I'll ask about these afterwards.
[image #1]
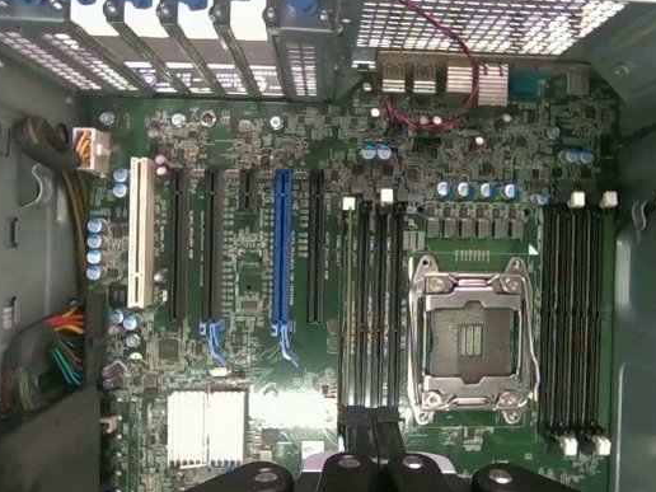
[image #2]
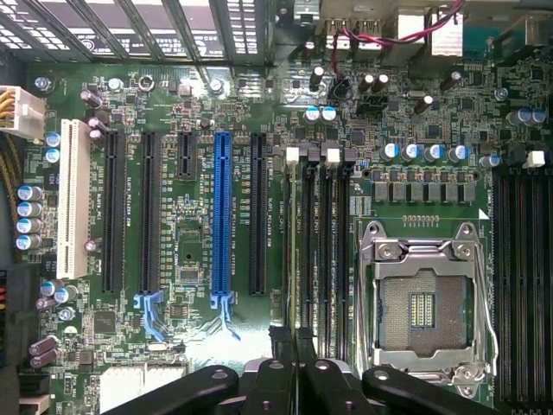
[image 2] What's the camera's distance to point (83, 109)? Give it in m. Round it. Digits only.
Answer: 0.20
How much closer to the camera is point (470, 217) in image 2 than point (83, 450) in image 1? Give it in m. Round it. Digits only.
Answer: 0.06
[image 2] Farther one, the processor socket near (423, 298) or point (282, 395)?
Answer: processor socket near (423, 298)
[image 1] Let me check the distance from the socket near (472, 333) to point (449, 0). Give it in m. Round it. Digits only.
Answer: 0.19
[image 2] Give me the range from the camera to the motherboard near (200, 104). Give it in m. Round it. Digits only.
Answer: 0.20
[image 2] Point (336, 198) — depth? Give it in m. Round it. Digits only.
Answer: 0.20
